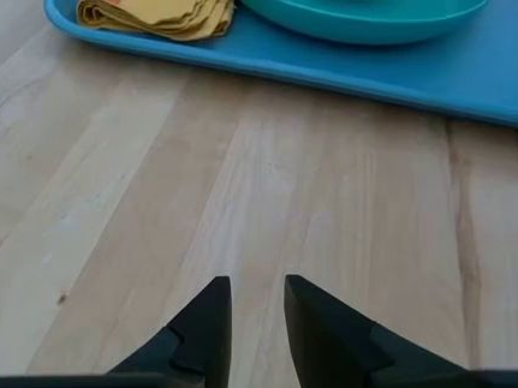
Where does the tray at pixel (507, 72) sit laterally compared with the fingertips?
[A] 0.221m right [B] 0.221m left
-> A
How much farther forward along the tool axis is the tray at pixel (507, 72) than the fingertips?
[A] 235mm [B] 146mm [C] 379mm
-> A
